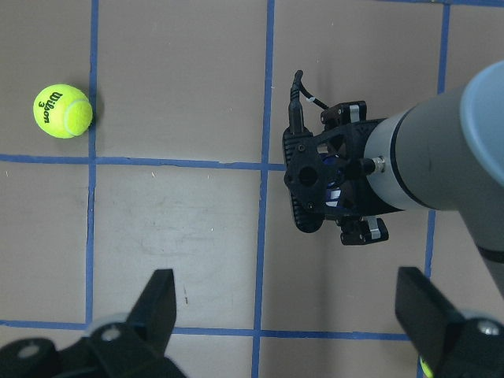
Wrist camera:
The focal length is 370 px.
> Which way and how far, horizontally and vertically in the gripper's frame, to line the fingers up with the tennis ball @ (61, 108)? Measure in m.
0.258 m left and 0.074 m up
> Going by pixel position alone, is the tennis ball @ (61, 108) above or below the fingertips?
above
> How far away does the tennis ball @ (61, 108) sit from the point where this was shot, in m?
approx. 0.448 m
